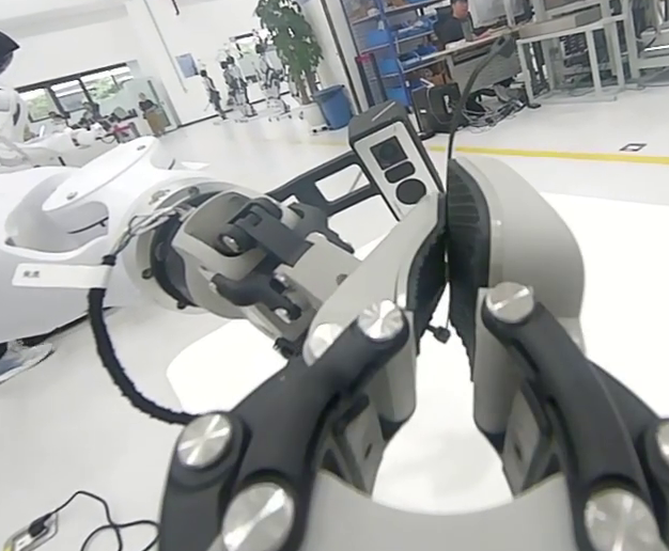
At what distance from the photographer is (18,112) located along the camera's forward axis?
264.7 centimetres

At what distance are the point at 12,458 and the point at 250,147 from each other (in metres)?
4.325

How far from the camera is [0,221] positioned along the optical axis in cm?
31.5

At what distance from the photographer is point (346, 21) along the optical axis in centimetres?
460.0

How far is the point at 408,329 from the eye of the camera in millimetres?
86

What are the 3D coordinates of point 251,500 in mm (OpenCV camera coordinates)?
(-9, 27, 70)

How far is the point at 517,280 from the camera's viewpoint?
0.300 ft

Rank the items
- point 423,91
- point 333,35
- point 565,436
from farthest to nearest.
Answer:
point 333,35 → point 423,91 → point 565,436

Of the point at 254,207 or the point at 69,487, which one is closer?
the point at 254,207

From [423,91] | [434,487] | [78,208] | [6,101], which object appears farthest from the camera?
[423,91]

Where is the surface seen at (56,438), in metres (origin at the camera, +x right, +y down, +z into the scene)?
(-0.934, 0.534, 2.105)

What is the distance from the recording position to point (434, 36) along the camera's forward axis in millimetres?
4164

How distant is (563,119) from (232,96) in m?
5.063

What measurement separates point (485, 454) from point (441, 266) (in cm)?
31.9

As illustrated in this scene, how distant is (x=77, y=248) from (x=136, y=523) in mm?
1402

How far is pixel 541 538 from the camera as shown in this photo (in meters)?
0.061

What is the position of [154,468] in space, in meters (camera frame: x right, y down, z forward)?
(-0.497, 0.544, 1.716)

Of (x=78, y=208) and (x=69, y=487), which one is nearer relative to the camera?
(x=78, y=208)

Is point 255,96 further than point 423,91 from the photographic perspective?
Yes

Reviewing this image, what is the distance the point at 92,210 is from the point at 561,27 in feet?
13.760

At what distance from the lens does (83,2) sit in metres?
6.910

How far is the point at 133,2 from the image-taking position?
696.3 centimetres

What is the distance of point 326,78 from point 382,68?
0.931 metres
